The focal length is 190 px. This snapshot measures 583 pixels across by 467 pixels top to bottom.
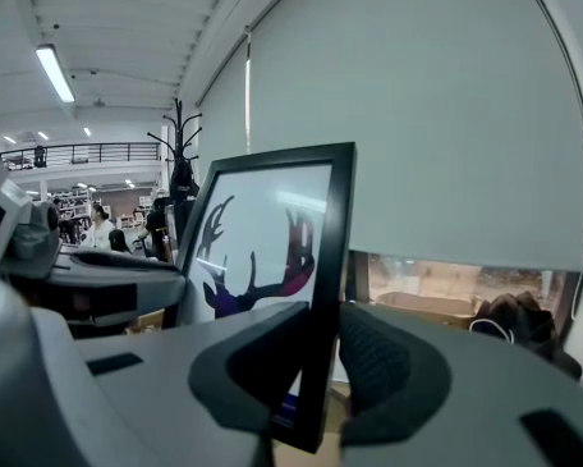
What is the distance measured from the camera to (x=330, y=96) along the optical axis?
0.705 metres

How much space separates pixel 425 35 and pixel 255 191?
0.794 m

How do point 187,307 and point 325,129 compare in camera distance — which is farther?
point 325,129

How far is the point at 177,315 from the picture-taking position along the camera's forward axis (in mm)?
164

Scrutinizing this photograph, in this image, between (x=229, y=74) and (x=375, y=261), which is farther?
(x=229, y=74)

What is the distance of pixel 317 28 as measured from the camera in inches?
25.88

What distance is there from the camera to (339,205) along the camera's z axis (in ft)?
0.387

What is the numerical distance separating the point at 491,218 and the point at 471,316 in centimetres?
29.4

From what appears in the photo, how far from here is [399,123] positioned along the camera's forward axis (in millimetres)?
516

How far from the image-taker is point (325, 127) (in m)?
0.766

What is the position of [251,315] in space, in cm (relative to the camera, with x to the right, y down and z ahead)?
(-1.9, 3.8, 9.0)

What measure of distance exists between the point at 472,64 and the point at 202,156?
2.565 meters

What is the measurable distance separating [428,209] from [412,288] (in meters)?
0.612

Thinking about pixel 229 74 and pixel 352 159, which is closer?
pixel 352 159

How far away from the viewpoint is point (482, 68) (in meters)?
0.257

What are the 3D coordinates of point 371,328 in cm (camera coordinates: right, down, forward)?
(3.3, 4.3, 7.7)

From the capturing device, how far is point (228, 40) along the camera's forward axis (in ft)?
4.056

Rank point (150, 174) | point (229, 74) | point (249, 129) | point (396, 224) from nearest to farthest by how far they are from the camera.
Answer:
point (396, 224) < point (249, 129) < point (229, 74) < point (150, 174)

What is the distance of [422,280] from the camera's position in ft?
2.832

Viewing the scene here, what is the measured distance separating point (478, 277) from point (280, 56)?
1.638 m

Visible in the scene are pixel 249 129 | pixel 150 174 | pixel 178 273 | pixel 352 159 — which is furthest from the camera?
pixel 150 174

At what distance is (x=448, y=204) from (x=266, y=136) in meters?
1.066

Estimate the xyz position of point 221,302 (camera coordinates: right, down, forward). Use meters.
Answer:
(-0.054, 0.053, 0.147)
